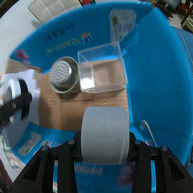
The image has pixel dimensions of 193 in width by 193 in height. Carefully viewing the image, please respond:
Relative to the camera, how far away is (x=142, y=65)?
11.7 cm

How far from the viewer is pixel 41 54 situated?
18.2 cm

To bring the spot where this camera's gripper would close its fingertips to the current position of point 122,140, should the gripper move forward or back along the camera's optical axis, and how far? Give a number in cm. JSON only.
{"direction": "back", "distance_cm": 5.8}

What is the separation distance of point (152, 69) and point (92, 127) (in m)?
0.101

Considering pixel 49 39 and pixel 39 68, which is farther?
pixel 39 68

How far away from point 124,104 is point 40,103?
7.70 inches

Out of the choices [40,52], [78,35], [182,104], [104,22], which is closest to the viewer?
[182,104]

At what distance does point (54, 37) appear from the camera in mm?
145

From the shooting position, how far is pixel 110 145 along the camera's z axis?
0.224 ft

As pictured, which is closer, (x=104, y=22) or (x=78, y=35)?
(x=104, y=22)

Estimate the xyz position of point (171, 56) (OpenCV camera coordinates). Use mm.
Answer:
(78, -45, 66)

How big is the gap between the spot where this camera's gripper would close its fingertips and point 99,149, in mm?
60

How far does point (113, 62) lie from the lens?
0.167 metres

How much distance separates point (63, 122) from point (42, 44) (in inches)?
7.19

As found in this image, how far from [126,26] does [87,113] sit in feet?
0.509

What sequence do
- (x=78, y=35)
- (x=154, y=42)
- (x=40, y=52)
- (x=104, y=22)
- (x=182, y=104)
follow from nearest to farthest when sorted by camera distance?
(x=182, y=104), (x=154, y=42), (x=104, y=22), (x=78, y=35), (x=40, y=52)

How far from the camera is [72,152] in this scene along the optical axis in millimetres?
71

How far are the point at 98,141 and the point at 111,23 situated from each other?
0.569 ft

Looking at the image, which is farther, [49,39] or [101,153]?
[49,39]

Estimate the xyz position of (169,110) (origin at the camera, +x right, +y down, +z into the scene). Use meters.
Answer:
(0.080, 0.015, 0.077)

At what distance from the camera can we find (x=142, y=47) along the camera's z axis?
10.9 centimetres

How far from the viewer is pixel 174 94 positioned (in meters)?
0.069

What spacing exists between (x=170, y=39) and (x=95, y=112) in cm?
11.7

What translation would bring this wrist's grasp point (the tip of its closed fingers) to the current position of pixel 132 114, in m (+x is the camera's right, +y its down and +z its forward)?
(0.052, -0.011, 0.025)

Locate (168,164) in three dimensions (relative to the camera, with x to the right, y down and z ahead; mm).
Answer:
(54, 52, 38)

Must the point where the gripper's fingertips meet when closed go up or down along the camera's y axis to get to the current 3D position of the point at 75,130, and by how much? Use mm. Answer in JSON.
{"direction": "down", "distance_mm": 26}

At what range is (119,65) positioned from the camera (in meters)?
0.161
